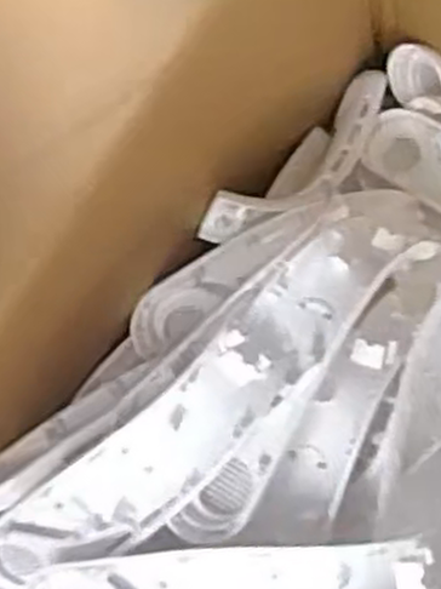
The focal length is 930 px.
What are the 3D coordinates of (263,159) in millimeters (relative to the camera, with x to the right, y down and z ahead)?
(28, -89, 602)

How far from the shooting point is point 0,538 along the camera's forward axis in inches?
18.93

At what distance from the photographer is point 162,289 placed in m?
0.563

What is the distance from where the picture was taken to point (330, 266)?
483 millimetres

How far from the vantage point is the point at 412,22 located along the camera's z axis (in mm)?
612

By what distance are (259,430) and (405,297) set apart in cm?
13.9

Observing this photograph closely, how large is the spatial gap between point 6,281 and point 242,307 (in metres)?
0.123

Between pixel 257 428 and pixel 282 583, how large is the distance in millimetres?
70

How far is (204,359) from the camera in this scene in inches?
17.20

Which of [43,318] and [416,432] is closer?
[43,318]

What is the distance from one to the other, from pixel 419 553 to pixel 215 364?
0.131 meters

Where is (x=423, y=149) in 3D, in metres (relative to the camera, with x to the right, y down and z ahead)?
(0.138, -0.098, 0.616)

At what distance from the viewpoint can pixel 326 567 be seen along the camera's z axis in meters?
0.431

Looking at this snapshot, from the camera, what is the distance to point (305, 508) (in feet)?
1.512

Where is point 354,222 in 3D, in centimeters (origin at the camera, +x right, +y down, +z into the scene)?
(7.4, -4.0, 50.4)

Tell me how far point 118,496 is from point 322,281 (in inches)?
5.80

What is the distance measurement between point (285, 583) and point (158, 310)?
189mm

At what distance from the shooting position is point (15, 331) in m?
0.435

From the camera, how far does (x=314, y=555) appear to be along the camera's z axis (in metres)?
0.434
